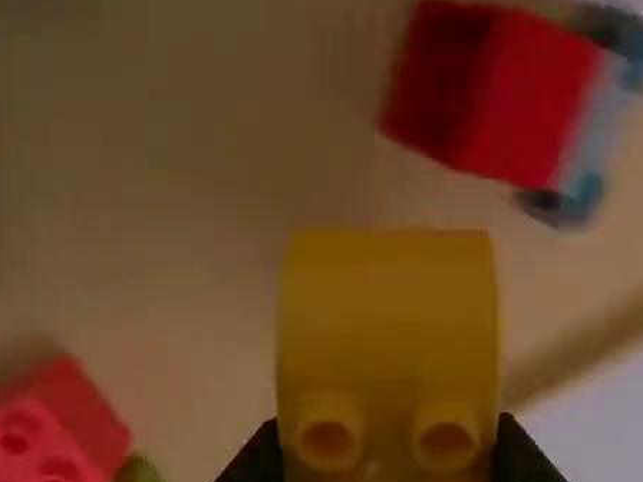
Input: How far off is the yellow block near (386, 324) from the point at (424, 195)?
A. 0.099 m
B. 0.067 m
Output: B
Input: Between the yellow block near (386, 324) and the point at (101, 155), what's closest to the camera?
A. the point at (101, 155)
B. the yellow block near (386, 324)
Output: B
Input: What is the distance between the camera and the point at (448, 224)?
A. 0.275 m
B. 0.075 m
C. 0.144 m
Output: C
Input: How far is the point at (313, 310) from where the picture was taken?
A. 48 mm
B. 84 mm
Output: B
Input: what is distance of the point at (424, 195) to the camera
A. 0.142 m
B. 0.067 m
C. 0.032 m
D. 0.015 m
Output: A
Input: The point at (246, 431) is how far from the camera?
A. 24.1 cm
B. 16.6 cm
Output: B
